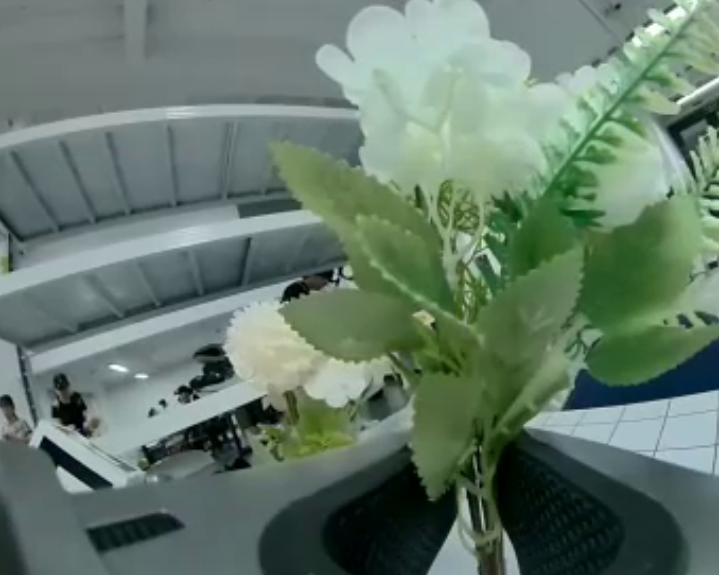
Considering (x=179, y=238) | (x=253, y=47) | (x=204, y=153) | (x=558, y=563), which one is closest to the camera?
(x=558, y=563)

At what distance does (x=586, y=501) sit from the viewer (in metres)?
0.051

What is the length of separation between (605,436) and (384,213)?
44.6 cm

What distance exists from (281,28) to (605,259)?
2288 millimetres

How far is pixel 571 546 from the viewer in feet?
0.181

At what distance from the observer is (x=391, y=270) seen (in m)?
0.089

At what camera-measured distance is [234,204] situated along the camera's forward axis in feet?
5.065

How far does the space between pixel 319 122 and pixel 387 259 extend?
1293 millimetres

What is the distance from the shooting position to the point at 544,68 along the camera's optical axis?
2.397 metres

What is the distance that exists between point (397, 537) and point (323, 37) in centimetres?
242.1

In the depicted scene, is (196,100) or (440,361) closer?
(440,361)

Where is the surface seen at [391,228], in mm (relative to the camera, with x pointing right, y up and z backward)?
(9, 17, -91)

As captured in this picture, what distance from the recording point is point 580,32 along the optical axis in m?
1.901

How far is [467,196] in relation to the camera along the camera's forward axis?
0.298 feet

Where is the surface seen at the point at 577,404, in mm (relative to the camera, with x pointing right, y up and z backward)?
(405, -240, -504)

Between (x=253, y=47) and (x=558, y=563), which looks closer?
(x=558, y=563)

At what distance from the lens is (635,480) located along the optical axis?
0.157 ft

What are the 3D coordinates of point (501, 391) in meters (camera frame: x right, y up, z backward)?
(0.038, -0.030, -0.082)

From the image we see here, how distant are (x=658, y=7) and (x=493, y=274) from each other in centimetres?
383.7

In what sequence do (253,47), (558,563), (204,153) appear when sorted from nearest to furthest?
(558,563), (204,153), (253,47)

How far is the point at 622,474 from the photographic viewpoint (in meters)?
0.052

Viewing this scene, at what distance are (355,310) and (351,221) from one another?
2.6 cm
